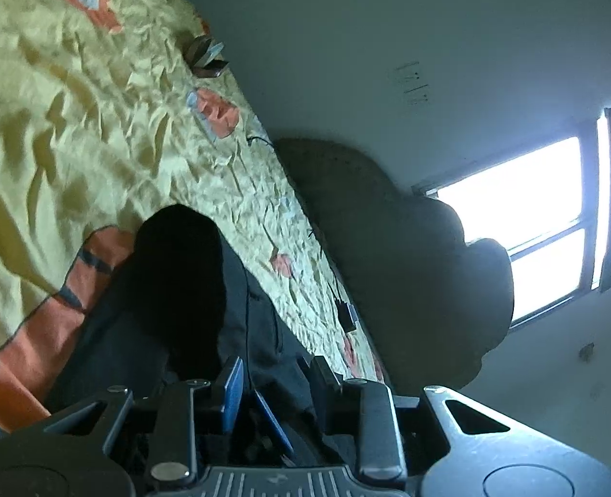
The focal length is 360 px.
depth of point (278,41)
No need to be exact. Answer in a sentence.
Point (278,41) sits about 1.04m away.
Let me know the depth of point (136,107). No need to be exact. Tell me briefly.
0.26m or so.
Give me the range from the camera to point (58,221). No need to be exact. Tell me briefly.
About 0.15m.
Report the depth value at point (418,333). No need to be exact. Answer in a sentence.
I'd say 1.72m.
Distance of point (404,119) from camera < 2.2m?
yep
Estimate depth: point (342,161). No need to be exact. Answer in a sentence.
It's 1.25m away.
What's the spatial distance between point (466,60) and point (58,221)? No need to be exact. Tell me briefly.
1.39m or so.
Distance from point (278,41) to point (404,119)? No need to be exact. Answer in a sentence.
The distance is about 0.51m.
